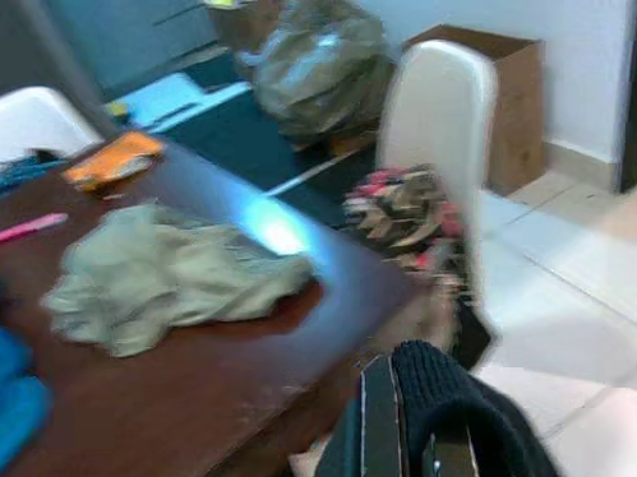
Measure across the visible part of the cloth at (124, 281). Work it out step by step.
True size ≈ 20.0 cm
Edge pixels: (45, 305), (254, 244)
Size in the image = sqrt((254 - 45)^2 + (305 - 244)^2) = 218 px
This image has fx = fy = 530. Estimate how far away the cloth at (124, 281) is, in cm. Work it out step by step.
Depth = focal length * true size / size in the image = 530 * 20.0 / 218 = 48.6 cm
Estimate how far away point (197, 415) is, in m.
0.38
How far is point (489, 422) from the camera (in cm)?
7.7
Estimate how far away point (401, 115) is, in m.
0.78
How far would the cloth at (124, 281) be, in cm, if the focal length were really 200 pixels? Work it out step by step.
Depth = focal length * true size / size in the image = 200 * 20.0 / 218 = 18.3 cm
